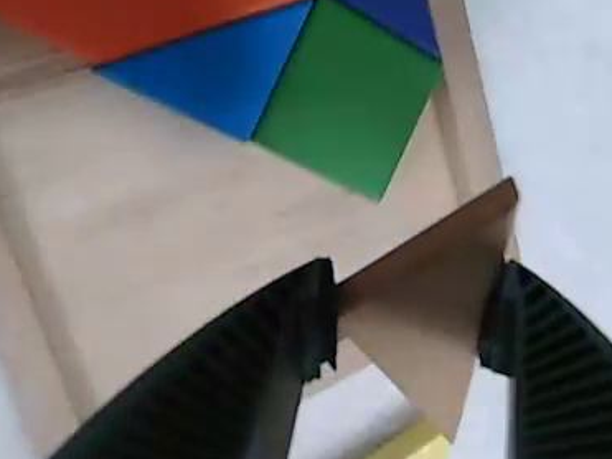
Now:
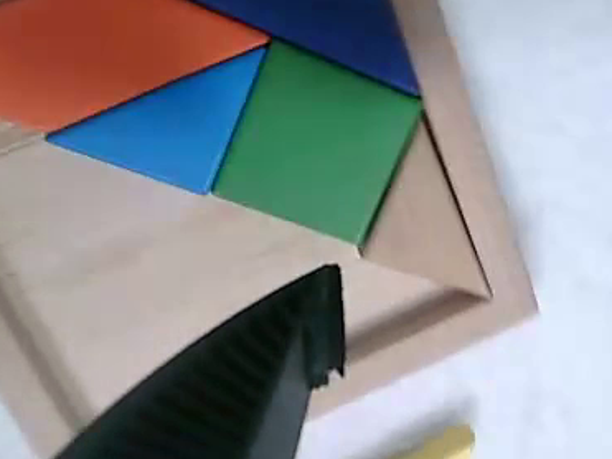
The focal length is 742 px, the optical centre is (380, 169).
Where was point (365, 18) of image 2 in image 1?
out of view
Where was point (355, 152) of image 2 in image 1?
[383, 109]
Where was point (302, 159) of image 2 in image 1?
[337, 112]
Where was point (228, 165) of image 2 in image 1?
[270, 114]
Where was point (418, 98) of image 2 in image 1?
[439, 61]
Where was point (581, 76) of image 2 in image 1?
[556, 62]
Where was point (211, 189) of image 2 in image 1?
[252, 136]
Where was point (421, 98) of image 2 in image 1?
[441, 61]
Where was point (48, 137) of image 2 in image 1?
[95, 70]
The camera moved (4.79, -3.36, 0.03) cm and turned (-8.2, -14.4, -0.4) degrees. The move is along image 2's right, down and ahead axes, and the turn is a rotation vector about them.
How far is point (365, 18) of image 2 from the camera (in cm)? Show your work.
Same point in image 1: out of view, so can't triangulate
Estimated depth ≈ 15.1 cm
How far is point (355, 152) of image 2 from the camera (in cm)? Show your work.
Same point in image 1: (383, 109)
Lens distortion: small
Corrected for the turn = (383, 109) rotated by (8.2, 14.4, 0.4) degrees = (577, -4)
Parallax in x = 577 - 355 = 222 px
Pixels from centre = 577 - 380 = 197 px
Depth = (focal length * move right - pixels from centre * move ahead) / parallax = (742 * 4.79 - 197 * 0.03) / 222 = (3554.18 - 5.91) / 222 = 3548.27 / 222 = 16.0 cm
